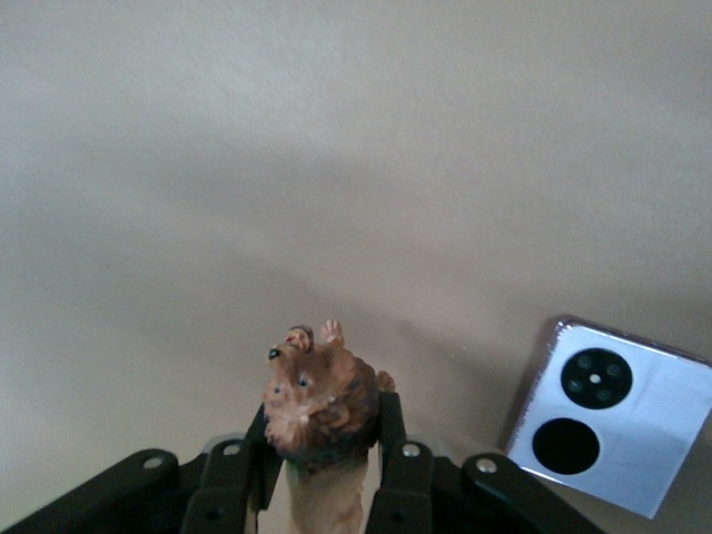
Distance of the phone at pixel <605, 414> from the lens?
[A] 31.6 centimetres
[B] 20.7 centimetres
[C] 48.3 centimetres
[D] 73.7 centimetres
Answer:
B
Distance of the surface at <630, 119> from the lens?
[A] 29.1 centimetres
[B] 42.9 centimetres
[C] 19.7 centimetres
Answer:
C
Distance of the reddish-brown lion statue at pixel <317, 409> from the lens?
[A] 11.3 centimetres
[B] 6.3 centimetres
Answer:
A
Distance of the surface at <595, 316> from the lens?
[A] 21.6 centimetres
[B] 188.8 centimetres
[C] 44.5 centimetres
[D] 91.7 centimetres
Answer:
A
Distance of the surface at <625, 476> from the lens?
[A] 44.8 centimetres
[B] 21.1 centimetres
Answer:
B
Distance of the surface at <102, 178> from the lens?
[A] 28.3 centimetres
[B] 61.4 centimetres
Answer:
A
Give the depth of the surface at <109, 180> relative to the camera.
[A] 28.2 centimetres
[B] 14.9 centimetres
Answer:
A
